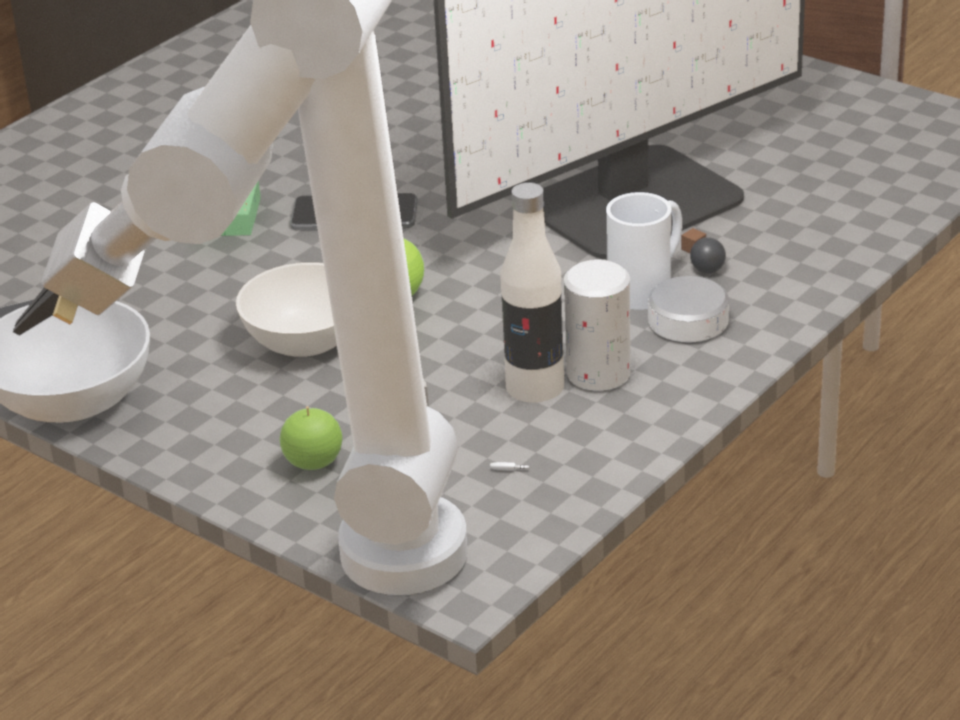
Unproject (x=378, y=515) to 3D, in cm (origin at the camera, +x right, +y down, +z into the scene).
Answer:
(-9.0, 13.8, 192.4)

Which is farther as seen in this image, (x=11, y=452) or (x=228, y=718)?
(x=11, y=452)

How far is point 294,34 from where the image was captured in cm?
166.6

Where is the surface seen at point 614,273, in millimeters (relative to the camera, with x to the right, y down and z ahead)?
(135, -87, 2170)

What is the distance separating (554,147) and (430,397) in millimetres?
354

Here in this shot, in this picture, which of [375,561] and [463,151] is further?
[463,151]

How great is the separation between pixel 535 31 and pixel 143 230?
0.683 metres

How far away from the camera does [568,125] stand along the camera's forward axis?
239.6 centimetres

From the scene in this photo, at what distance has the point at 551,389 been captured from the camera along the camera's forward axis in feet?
7.218

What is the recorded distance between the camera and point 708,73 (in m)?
2.492

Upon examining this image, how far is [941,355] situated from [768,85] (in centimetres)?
137.3

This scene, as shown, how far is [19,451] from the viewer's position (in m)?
3.706

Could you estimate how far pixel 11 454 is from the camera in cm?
370.0

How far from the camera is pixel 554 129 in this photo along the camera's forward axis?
2.386 metres

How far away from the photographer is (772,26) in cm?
252.1

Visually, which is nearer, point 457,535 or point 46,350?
point 457,535

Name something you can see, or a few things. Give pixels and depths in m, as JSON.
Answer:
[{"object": "bottle", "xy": [531, 304], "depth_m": 2.136}, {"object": "monitor", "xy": [599, 98], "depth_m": 2.406}]

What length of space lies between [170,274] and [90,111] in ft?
1.410
